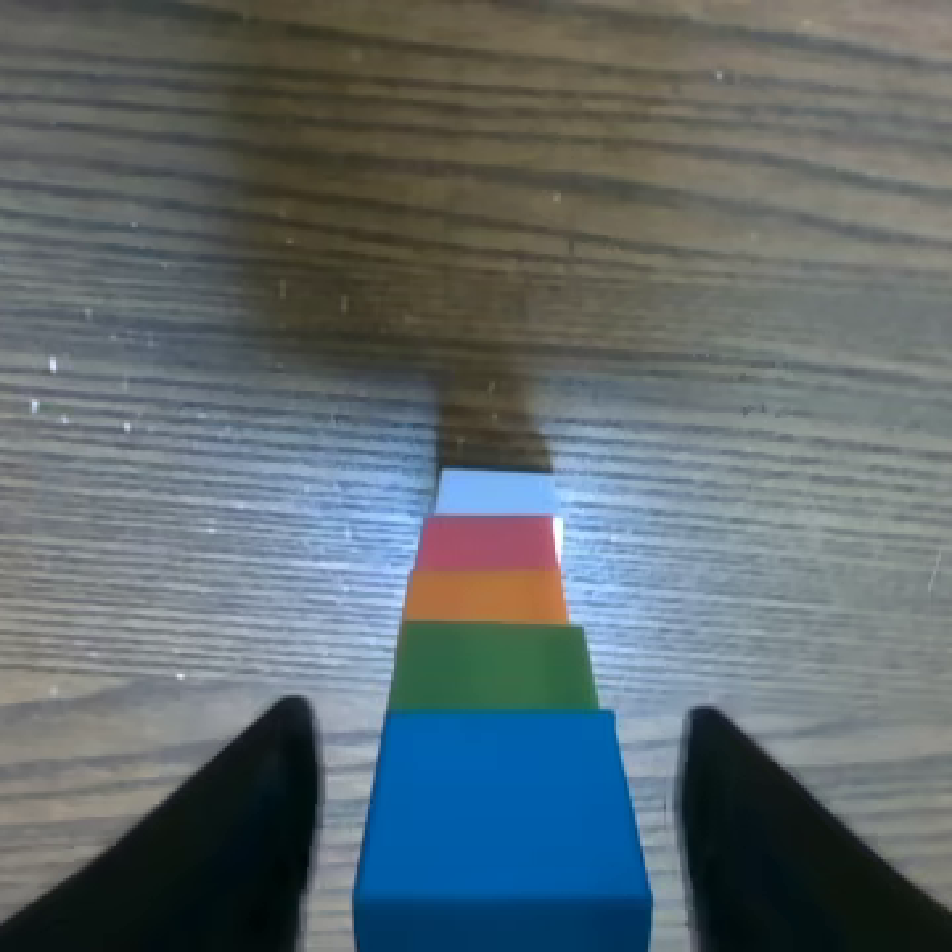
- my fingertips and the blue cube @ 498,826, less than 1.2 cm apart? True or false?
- false
